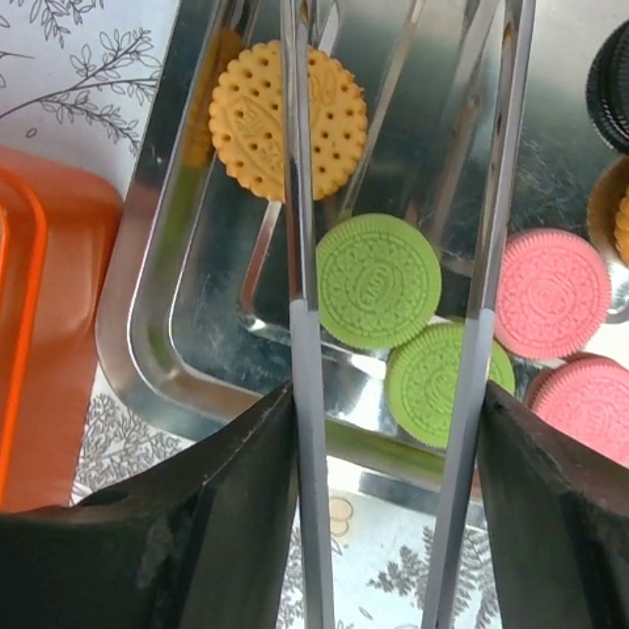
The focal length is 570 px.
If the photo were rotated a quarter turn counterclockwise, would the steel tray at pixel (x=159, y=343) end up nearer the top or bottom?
bottom
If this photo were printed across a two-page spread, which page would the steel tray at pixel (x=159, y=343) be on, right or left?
left
